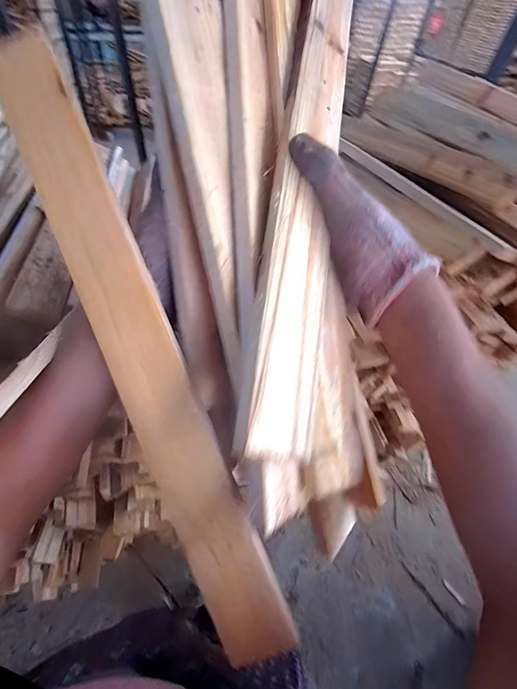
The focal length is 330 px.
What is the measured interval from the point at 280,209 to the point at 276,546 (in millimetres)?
1460

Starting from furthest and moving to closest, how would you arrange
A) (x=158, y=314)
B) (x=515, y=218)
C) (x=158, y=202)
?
(x=515, y=218)
(x=158, y=202)
(x=158, y=314)

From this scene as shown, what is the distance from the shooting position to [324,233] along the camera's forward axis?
10.16 inches

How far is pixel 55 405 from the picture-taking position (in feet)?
0.886

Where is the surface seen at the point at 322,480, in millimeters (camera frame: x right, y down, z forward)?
(47, 99, 246)

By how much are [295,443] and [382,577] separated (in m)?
1.464

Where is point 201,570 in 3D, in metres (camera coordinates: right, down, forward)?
(-0.041, 0.162, 0.241)

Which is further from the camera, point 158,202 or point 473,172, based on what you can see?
point 473,172

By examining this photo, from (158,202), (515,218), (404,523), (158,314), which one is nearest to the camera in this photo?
(158,314)

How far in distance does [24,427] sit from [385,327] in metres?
0.304

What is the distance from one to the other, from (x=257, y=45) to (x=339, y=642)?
62.63 inches

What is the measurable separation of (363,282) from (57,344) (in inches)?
10.30

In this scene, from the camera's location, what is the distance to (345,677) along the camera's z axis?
1.120 metres

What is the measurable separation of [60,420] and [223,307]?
16.7cm

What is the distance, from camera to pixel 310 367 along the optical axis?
0.232 metres

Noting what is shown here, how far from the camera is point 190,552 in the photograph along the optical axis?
24.5 centimetres

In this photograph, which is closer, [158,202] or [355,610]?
[158,202]

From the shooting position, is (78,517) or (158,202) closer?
(158,202)

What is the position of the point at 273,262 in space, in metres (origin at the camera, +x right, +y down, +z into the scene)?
(0.011, -0.057, 0.227)

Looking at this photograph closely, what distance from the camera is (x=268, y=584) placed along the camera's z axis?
23.9 centimetres

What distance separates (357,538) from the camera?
1413 mm

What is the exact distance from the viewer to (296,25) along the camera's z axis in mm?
296

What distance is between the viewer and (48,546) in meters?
0.733
